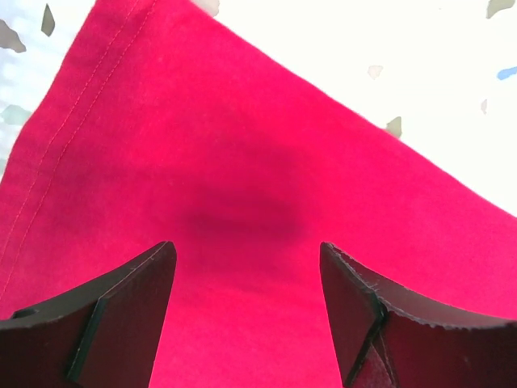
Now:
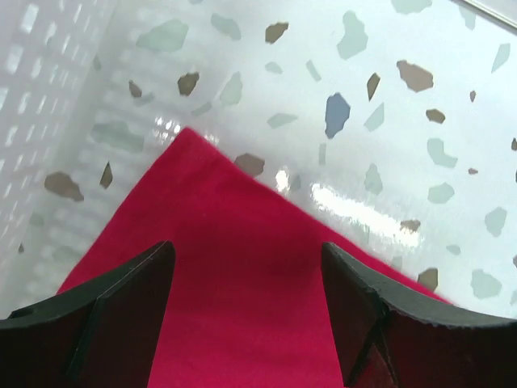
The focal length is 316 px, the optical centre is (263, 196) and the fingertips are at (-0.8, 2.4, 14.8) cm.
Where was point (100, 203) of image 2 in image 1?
[45, 53]
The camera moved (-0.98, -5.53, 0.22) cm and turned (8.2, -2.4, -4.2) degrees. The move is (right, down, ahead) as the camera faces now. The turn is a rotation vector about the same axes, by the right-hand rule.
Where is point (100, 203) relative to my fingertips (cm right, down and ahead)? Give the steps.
Same point in image 1: (45, 53)
Lens distortion: small
With the camera's turn undone = (45, 53) rotated by (-8.2, 2.4, 4.2) degrees = (83, 94)
Parallax in y = 94 - 203 = -109 px
Pixels from centre = 94 - 196 = -102 px
Depth = (focal length · move down - pixels from centre · move ahead) / parallax = (316 · (-5.53) - (-102) · 0.22) / (-109) = (-1747.48 - (-22.44)) / (-109) = -1725.04 / (-109) = 15.8 cm
Right of the camera = (x - centre x) · depth / focal length = (100 - 263) · 15.8 / 316 = -8.2 cm
Down from the camera = (y - centre y) · depth / focal length = (203 - 196) · 15.8 / 316 = 0.4 cm
From the fingertips = (right, down, depth) - fingertips = (-8.2, 0.4, 15.8) - (-0.8, 2.4, 14.8) = (-7.4, -2.0, 1.0) cm
If I closed now, would that point be between the fingertips? no
